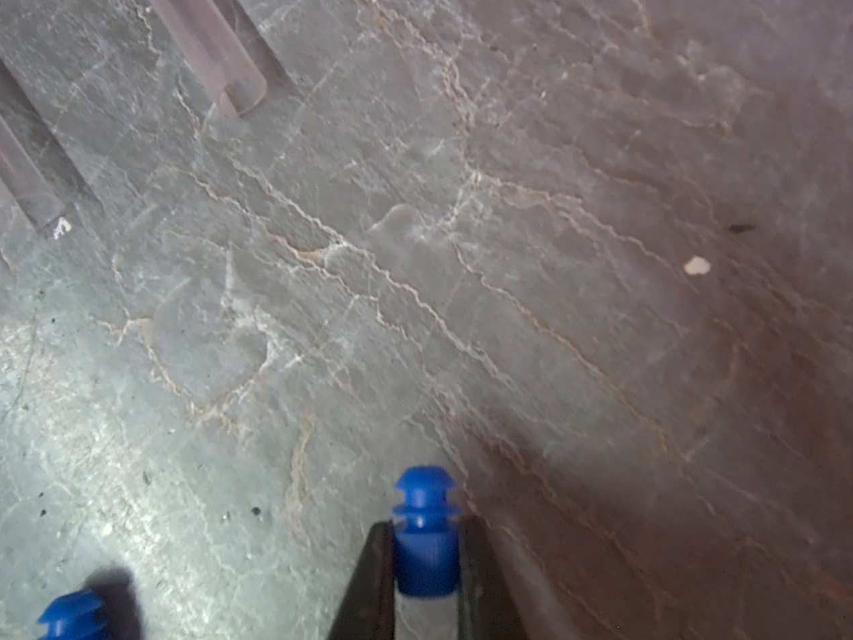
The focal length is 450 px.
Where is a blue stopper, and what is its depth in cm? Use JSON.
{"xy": [426, 564], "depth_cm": 8.5}
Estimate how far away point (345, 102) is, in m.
0.137
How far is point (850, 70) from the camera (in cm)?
14.6
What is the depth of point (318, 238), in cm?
13.0
